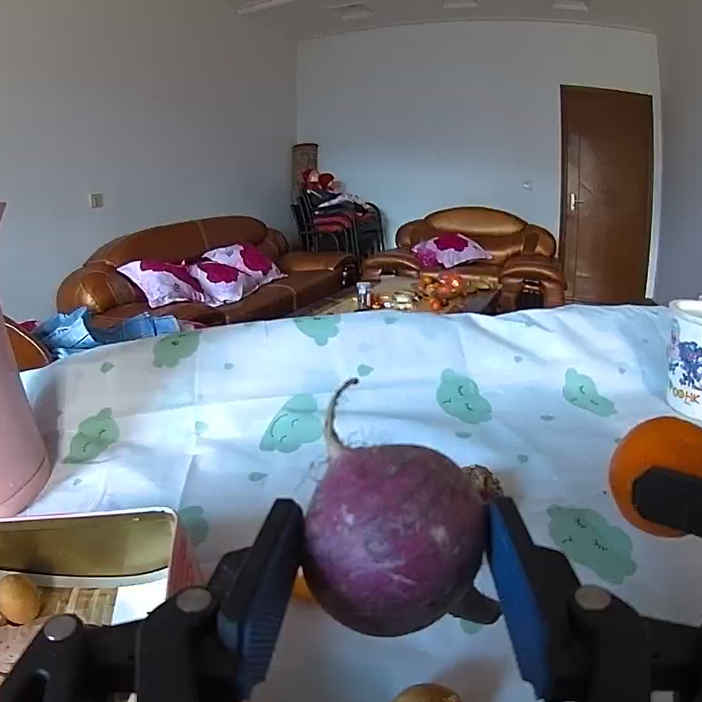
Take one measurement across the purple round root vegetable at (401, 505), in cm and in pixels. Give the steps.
Actual size ≈ 4.2 cm
Edges: (305, 514), (483, 498)
Apparent size = √((483 - 305)² + (514 - 498)²) = 179 px
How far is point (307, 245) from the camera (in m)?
4.038
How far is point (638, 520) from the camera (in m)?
0.145
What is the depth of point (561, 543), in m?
0.237
